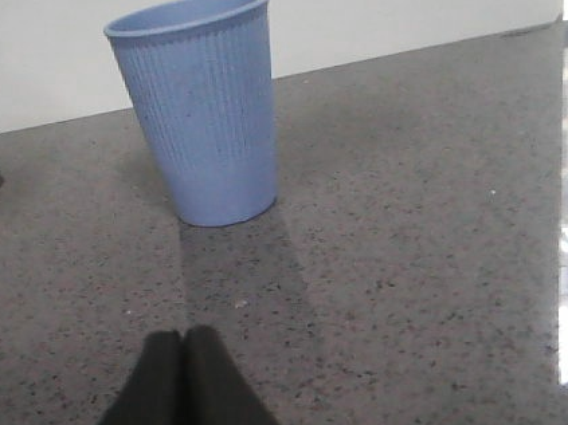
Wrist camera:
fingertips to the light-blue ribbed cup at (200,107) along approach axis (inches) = 7.7
